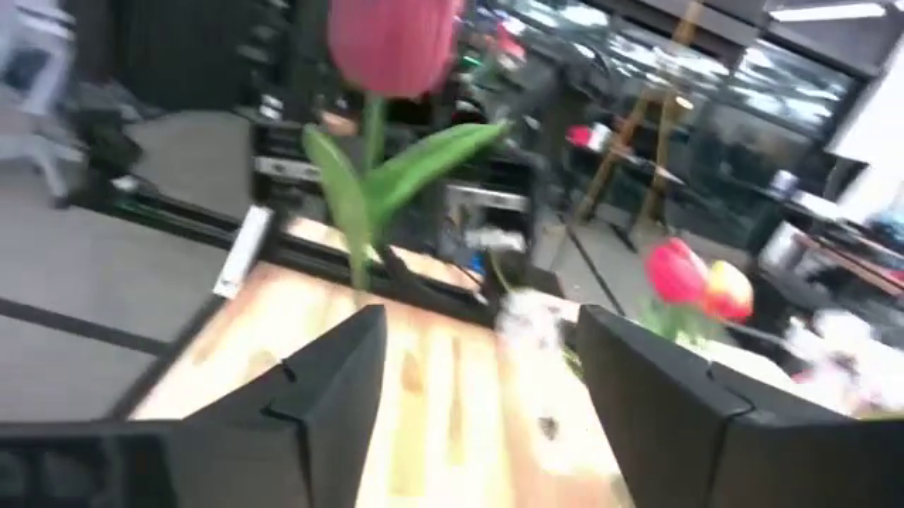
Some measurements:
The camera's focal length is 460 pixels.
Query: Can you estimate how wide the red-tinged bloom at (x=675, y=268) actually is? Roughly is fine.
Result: around 5 cm
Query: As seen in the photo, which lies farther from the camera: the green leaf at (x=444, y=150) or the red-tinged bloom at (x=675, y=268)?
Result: the red-tinged bloom
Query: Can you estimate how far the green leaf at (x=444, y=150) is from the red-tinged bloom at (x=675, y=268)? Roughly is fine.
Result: around 21 cm
